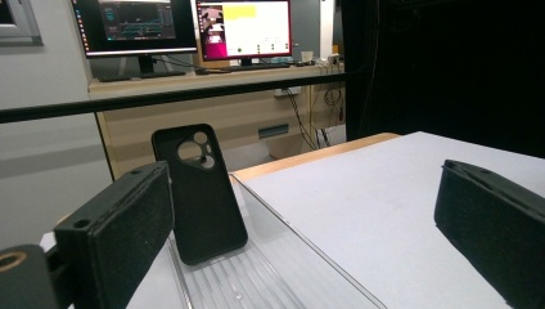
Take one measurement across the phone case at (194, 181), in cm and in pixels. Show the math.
True size ~ 16.4 cm
Edges: (180, 128), (216, 256)
Apparent size = sqrt((216 - 180)**2 + (256 - 128)**2) = 133 px
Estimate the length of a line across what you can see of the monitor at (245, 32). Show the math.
True size ~ 58.1 cm
Edges: (199, 32), (289, 32)
Apparent size = 289 - 199 = 90 px
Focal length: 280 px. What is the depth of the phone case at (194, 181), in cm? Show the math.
Distance from the camera = focal length * true size / apparent size = 280 * 16.4 / 133 = 34.5 cm
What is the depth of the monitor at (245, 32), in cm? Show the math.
Distance from the camera = focal length * true size / apparent size = 280 * 58.1 / 90 = 180.8 cm
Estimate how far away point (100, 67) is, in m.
1.813
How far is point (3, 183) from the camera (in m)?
1.129
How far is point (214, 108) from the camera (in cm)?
150.1
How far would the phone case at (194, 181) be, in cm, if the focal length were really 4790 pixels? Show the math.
Distance from the camera = focal length * true size / apparent size = 4790 * 16.4 / 133 = 590.6 cm
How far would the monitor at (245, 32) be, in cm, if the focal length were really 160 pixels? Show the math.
Distance from the camera = focal length * true size / apparent size = 160 * 58.1 / 90 = 103.3 cm
